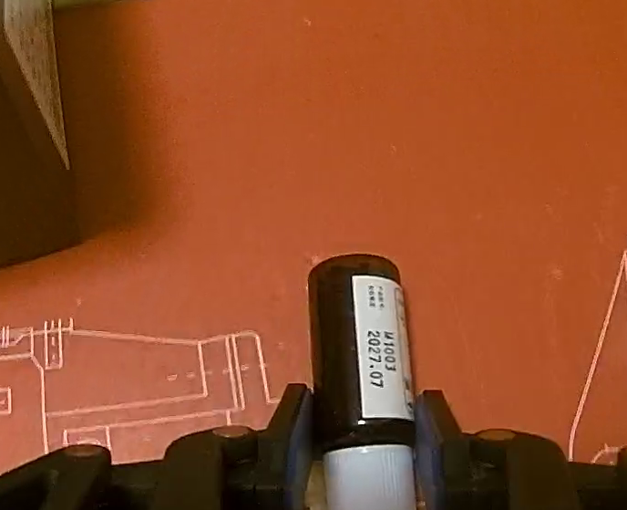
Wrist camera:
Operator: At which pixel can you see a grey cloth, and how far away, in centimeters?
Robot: No grey cloth visible.
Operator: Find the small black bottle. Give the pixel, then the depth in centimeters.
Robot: (356,335), 15.2 centimetres
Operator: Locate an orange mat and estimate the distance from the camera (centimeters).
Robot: (479,116), 21.9 centimetres
